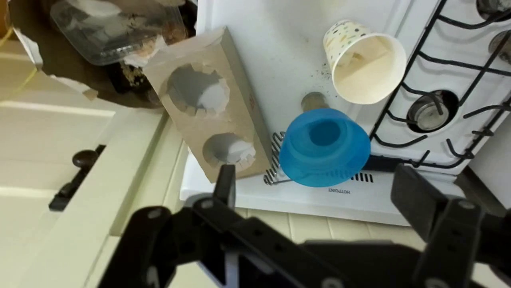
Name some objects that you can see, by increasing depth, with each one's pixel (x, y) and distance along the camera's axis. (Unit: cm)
spotted paper cup: [366, 66]; 41.0 cm
blue plastic cup: [321, 147]; 43.1 cm
cardboard box with holes: [201, 81]; 45.6 cm
white gas stove: [452, 95]; 55.7 cm
clear plastic container: [105, 32]; 62.3 cm

